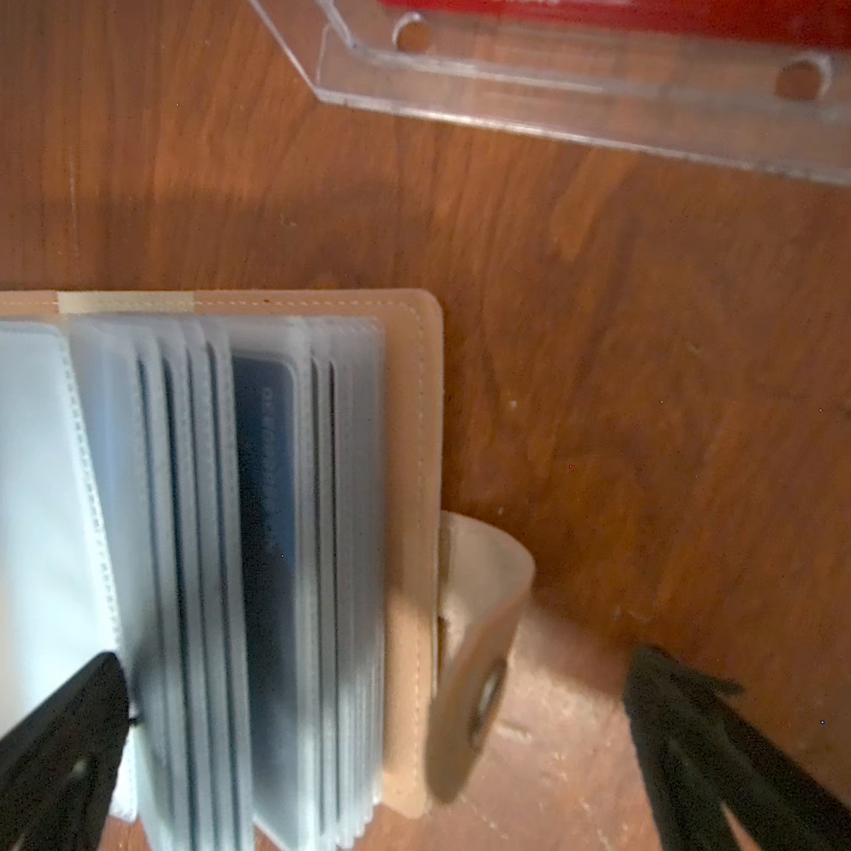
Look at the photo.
Quick one: fingertip distance to the beige card holder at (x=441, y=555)? Measure in inches.
=> 1.0
